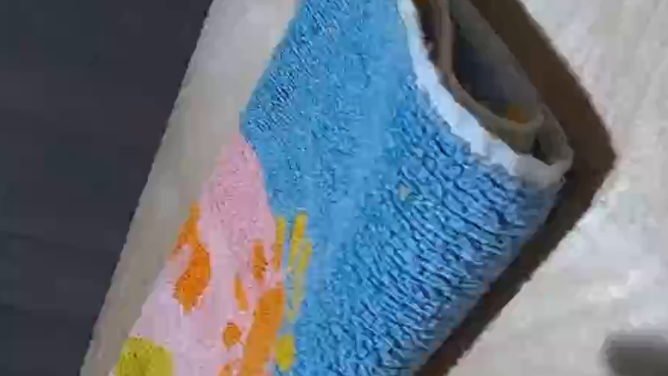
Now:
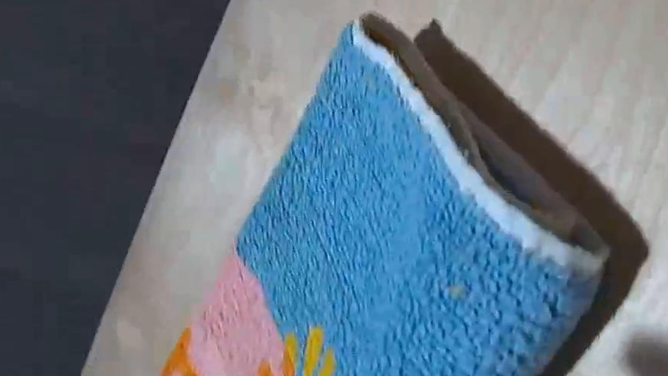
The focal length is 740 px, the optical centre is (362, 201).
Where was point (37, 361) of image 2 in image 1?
[106, 216]
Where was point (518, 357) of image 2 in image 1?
[465, 263]
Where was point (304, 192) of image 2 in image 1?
[300, 72]
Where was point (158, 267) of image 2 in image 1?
[192, 135]
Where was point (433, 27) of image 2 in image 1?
out of view
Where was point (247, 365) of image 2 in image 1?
[244, 243]
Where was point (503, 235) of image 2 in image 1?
[452, 138]
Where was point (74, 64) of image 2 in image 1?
out of view
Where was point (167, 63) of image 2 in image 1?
out of view
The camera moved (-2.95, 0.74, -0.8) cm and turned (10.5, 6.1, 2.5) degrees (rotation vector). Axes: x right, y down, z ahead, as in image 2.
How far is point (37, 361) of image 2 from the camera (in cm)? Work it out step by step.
Match in image 1: (106, 216)
Lens distortion: too large to triangulate
Estimated depth ≈ 115.7 cm
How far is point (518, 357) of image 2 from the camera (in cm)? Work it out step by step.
Match in image 1: (465, 263)
Lens distortion: small
Corrected for the turn = (465, 263) rotated by (-10.5, -6.1, -2.5) degrees = (393, 399)
Parallax in x = 393 − 518 = -125 px
Pixels from centre = 393 − 362 = 31 px
Depth = (focal length × move right − pixels from centre × move ahead) / parallax = (740 × (-2.95) − 31 × (-0.8)) / (-125) = (-2183 − (-24.8)) / (-125) = -2158.2 / (-125) = 17.3 cm
